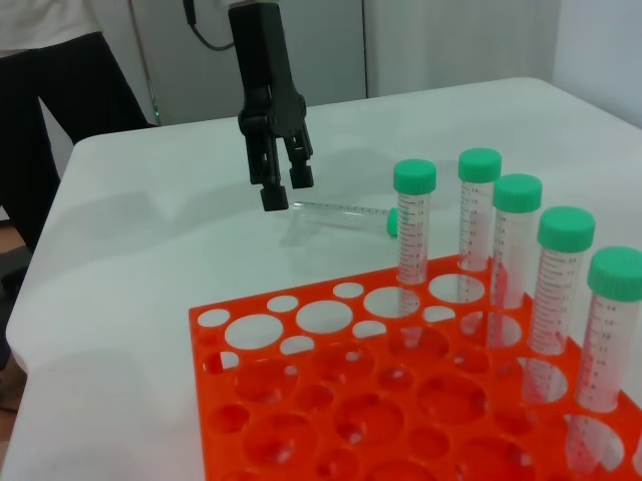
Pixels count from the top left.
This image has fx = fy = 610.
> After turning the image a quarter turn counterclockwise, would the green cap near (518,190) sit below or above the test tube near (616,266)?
below
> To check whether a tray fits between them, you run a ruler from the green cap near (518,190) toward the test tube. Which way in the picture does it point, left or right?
right
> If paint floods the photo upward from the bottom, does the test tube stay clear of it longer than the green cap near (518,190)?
no
